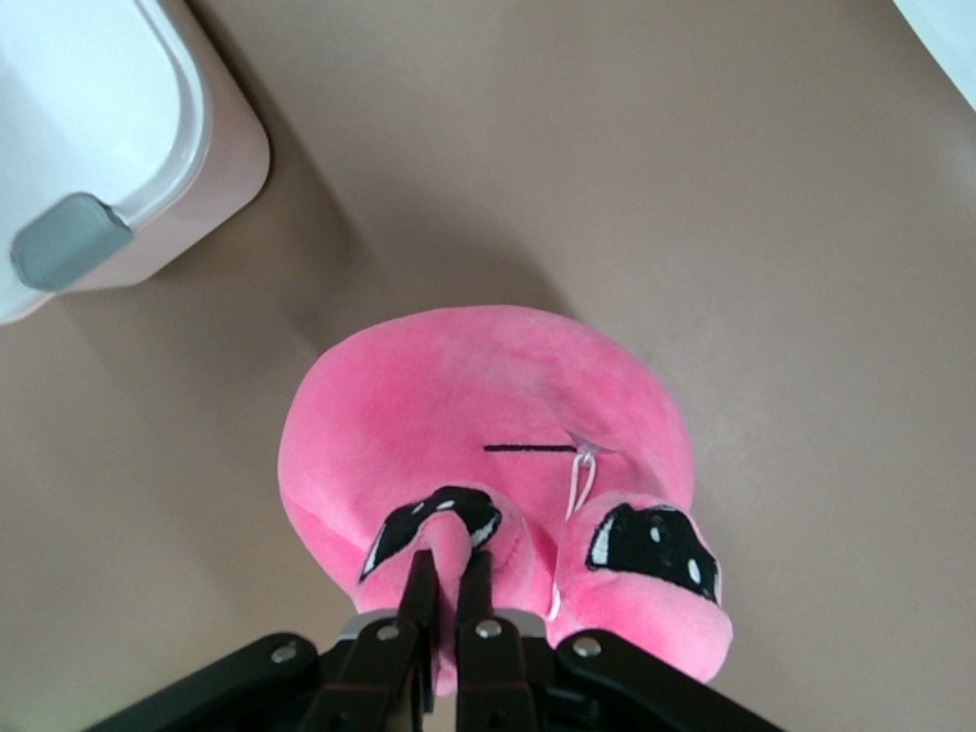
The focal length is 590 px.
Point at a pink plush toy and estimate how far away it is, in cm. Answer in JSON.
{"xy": [452, 433], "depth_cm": 21.2}
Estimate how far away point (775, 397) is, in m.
0.455
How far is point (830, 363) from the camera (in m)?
0.447
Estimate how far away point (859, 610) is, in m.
0.470
